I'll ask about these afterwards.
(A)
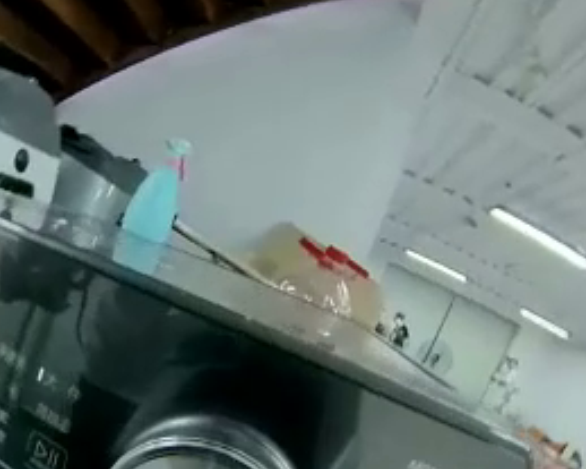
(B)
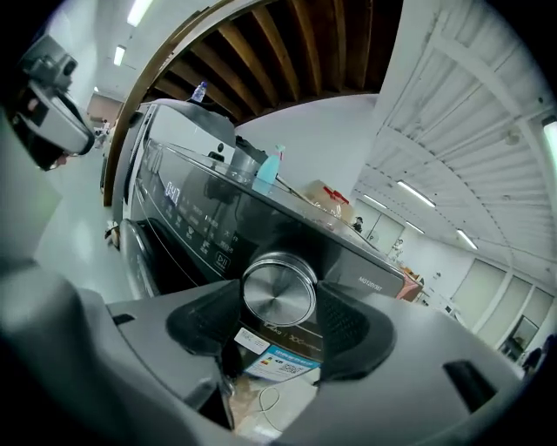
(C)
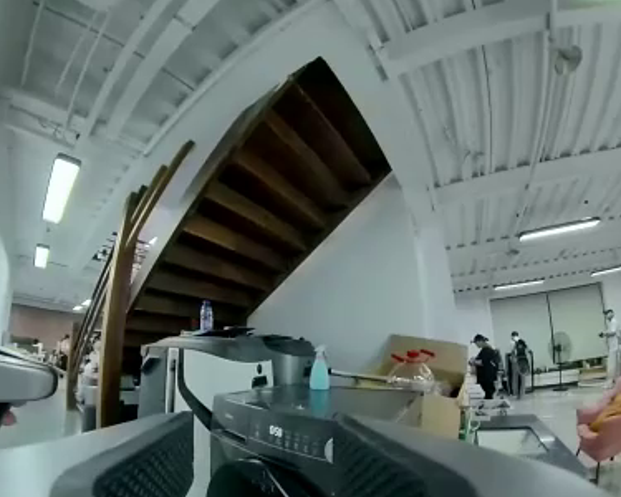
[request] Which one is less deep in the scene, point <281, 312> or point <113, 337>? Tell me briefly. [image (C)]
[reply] It's point <113, 337>.
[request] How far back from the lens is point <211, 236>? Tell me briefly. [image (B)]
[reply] I'd estimate 0.12 m.
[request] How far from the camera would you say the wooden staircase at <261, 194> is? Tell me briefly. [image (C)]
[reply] I'd estimate 1.82 m.
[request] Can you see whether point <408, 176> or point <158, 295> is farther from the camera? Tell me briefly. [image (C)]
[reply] Probably point <408, 176>.
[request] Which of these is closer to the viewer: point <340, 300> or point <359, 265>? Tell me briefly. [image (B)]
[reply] Looks like point <340, 300>.
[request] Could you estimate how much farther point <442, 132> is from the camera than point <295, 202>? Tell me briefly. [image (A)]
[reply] Roughly 1.47 m.
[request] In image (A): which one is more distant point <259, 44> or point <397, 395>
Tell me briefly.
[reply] Probably point <259, 44>.
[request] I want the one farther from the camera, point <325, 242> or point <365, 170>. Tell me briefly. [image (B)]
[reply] The more distant is point <365, 170>.
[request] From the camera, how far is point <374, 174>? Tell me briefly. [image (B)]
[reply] Close to 3.65 m.
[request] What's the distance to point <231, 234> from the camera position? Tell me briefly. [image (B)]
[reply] Roughly 0.12 m.
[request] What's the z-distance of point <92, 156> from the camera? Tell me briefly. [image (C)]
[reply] The depth is 1.67 m.
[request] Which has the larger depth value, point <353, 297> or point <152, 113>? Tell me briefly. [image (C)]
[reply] That would be point <353, 297>.
